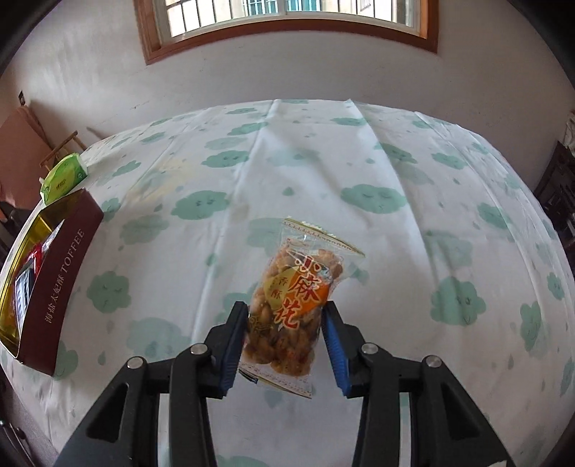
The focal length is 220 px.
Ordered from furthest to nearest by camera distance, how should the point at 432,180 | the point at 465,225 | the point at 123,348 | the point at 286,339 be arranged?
1. the point at 432,180
2. the point at 465,225
3. the point at 123,348
4. the point at 286,339

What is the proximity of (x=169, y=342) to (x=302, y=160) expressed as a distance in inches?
9.25

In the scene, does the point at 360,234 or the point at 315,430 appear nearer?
the point at 315,430

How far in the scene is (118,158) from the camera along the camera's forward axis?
0.35 metres

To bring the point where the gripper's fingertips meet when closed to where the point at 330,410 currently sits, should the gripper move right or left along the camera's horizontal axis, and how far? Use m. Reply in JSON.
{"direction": "right", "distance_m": 0.027}

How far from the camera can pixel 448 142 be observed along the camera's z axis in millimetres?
296

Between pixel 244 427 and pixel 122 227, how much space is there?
24.0 centimetres

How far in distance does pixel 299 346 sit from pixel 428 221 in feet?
0.58

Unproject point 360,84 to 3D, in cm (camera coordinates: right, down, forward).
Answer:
(38.2, -80.8, 81.8)

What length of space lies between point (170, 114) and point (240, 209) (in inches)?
50.11

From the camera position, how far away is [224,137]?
1.033ft

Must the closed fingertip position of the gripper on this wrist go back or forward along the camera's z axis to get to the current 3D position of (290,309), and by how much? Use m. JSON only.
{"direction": "back", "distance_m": 0.030}

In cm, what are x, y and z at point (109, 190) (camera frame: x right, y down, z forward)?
(-28.5, -9.5, 27.0)

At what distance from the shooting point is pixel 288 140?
0.936 ft

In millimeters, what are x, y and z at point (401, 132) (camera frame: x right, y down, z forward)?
(208, -205, 308)

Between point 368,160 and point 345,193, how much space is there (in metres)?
0.08

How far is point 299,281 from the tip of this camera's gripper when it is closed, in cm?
3.1

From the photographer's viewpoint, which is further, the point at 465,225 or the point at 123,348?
the point at 465,225

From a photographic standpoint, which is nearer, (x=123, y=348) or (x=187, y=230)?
(x=123, y=348)

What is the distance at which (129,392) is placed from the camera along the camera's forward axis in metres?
0.04

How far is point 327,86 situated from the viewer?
860 millimetres

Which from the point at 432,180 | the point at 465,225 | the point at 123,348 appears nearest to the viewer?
the point at 123,348

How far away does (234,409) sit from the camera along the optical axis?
106 mm

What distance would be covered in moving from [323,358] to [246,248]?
103mm

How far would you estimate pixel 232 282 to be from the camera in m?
0.16

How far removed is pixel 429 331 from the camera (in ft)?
0.41

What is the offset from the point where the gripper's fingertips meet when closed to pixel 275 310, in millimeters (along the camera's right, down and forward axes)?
(-5, -8, -29)
